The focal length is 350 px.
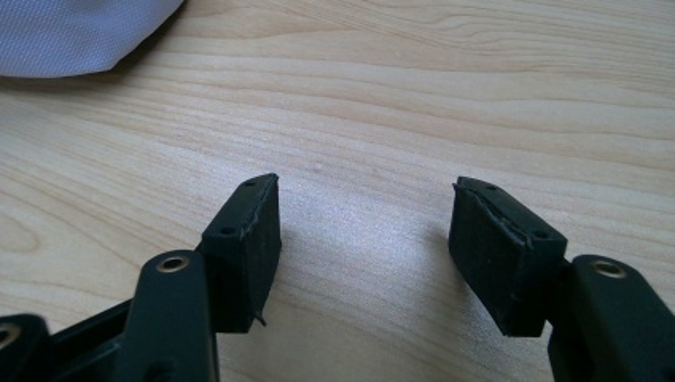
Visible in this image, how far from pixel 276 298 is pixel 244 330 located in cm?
2.7

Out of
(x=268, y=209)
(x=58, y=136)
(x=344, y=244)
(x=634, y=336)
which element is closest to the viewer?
(x=634, y=336)

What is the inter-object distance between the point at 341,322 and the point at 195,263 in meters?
0.048

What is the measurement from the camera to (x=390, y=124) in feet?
0.425

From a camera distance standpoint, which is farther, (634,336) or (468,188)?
(468,188)

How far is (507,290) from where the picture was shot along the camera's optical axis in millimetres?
70

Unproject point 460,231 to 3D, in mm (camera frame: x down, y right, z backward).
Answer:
(10, 32, -89)

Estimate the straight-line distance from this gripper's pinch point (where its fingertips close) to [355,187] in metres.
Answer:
0.011

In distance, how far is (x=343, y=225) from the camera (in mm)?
109

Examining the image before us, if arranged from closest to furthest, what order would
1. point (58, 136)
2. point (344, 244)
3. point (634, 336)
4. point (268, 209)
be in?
point (634, 336) → point (268, 209) → point (344, 244) → point (58, 136)

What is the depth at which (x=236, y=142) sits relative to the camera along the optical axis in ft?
0.411

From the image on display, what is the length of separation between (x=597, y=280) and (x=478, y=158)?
68mm

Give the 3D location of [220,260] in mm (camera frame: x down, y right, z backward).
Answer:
(13, -22, -67)

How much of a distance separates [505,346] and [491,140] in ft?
0.229

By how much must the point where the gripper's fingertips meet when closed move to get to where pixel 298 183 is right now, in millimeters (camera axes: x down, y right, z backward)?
(-11, -22, -4)

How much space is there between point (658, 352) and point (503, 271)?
0.026 metres

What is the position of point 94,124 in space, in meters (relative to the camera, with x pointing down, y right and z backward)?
(-0.025, -0.091, -0.129)

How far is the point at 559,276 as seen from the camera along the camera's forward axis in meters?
0.066

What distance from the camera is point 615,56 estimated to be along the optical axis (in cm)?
14.9

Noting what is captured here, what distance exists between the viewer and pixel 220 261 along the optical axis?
0.067 m

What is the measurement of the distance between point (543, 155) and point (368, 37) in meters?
0.088

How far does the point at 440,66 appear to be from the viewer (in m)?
0.145

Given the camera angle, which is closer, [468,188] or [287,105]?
[468,188]

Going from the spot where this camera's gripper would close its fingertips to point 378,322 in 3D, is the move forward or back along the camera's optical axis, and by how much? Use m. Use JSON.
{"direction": "back", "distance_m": 0.018}

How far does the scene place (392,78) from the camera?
14.1 centimetres

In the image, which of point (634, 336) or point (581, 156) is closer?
point (634, 336)

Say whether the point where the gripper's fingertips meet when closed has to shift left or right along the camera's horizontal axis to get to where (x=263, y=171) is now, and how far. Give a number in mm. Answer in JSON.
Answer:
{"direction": "left", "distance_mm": 34}
